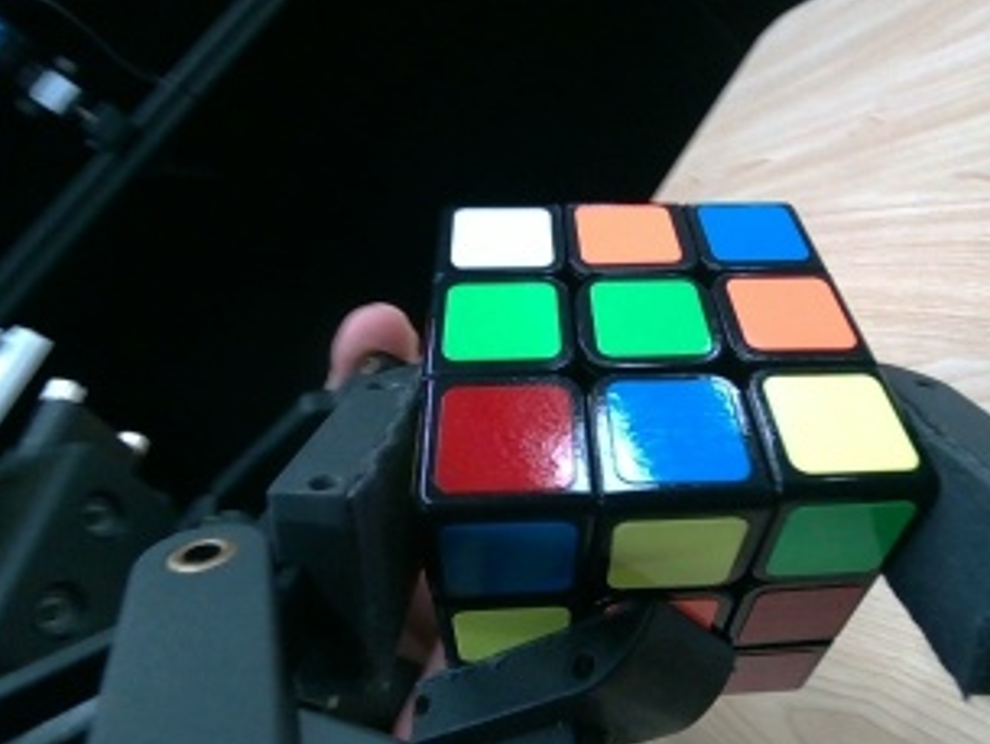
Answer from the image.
(1) Do you know how wide the cube is in meters? Digits only.
Solution: 0.054
(2) Let me know the depth of the cube. Use meters. Digits only.
Solution: 0.084
